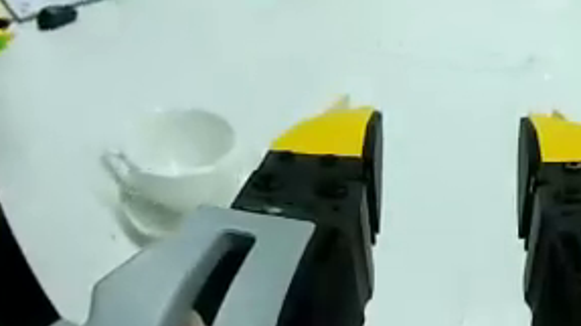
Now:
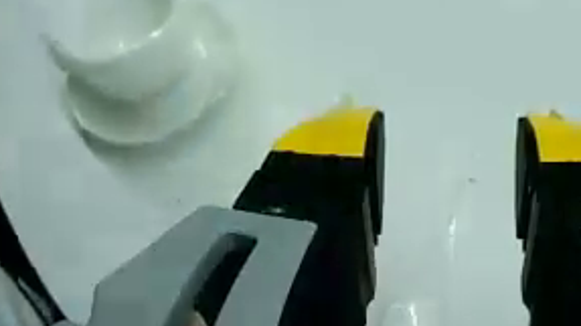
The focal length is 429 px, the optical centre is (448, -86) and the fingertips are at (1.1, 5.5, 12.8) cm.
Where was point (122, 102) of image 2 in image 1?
[177, 214]
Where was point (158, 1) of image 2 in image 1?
[215, 137]
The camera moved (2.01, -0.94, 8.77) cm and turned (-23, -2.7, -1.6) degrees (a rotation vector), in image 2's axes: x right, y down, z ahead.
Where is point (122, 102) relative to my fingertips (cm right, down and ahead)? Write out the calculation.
In image 1: (177, 214)
Lens distortion: too large to triangulate
Estimated depth: about 20.1 cm
Right of the camera: about -21.6 cm
Down from the camera: about 12.4 cm
From the fingertips = (right, down, depth) - fingertips = (-21.6, 12.4, 20.1) - (1.1, 5.5, 12.8) = (-22.7, 6.9, 7.3) cm
If I closed now, would that point be between the fingertips? no
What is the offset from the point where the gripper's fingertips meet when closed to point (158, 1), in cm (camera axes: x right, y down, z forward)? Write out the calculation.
In image 1: (215, 137)
Lens distortion: noticeable, but triangulation still works here
Corrected for the turn = (215, 137) rotated by (23, 2.7, 1.6) degrees = (261, -60)
Shift in x = 261 - 158 = 103 px
Pixels from centre = 261 - 448 = -187 px
Depth = (focal length * move right - pixels from centre * move ahead) / shift = (429 * 2.01 - (-187) * 8.77) / 103 = (862.29 - (-1639.99)) / 103 = 2502.28 / 103 = 24.3 cm
Right of the camera: about -20.1 cm
Down from the camera: about 6.0 cm
From the fingertips = (right, down, depth) - fingertips = (-20.1, 6.0, 24.3) - (1.1, 5.5, 12.8) = (-21.2, 0.5, 11.5) cm
If I closed now, would that point be between the fingertips? no
